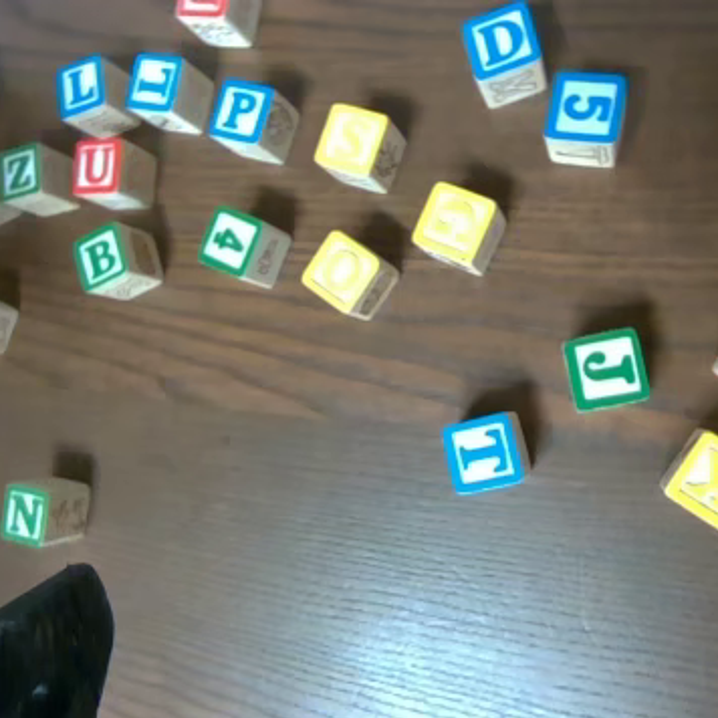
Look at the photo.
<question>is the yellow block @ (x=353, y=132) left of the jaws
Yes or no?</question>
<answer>yes</answer>
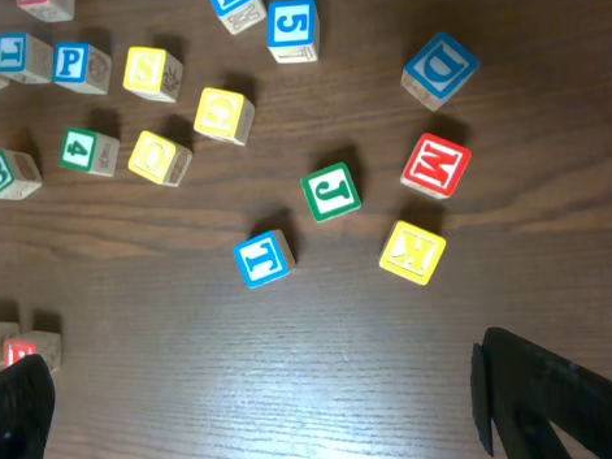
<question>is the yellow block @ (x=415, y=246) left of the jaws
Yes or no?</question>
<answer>no</answer>
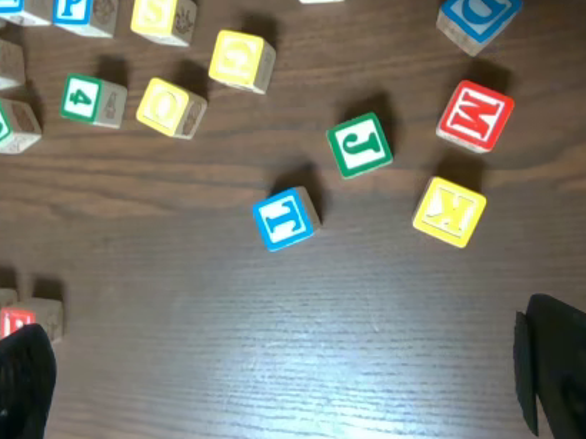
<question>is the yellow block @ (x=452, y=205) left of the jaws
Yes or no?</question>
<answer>no</answer>
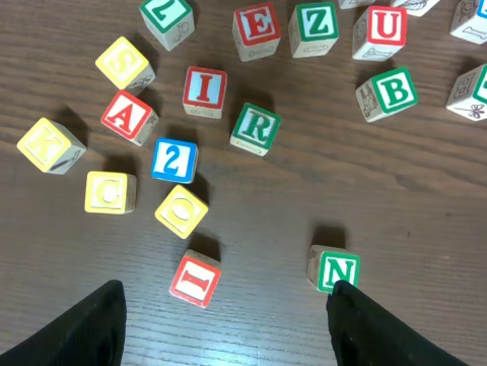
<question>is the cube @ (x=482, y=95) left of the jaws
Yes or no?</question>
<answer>no</answer>
